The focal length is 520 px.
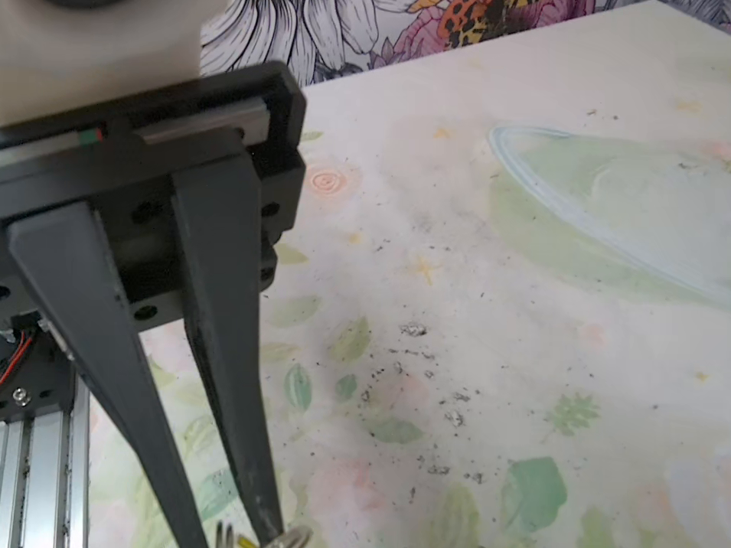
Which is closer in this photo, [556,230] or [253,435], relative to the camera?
[253,435]

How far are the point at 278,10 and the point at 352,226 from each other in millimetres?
311

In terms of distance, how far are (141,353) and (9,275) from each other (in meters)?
0.041

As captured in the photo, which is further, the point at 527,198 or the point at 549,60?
the point at 549,60

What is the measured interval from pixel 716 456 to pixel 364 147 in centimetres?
35.5

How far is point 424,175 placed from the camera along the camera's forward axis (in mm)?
522

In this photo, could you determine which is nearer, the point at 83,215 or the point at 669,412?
the point at 83,215

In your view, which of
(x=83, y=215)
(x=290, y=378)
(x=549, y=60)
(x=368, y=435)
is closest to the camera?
(x=83, y=215)

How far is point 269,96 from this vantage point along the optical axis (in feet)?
0.457

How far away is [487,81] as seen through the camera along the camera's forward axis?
63.9 centimetres

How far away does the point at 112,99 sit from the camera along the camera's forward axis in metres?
0.122

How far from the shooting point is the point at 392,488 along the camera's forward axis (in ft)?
1.041

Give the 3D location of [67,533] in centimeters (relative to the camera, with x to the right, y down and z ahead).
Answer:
(-18.6, 15.5, 28.3)

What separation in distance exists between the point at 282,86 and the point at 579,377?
1.007 ft

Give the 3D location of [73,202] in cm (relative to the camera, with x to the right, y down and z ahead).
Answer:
(-6.5, -1.5, 10.4)

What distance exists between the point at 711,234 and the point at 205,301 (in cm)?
46.7

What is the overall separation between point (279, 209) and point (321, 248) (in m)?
0.294

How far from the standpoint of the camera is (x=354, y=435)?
337mm

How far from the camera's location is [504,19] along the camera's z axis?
761 mm

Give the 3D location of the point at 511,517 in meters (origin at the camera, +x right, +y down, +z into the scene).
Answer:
(0.077, 0.128, 0.313)

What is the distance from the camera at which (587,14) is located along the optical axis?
0.809m

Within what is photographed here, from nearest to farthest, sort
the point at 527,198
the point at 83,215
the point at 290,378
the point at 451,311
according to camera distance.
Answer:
the point at 83,215 → the point at 290,378 → the point at 451,311 → the point at 527,198

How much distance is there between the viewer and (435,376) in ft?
1.226
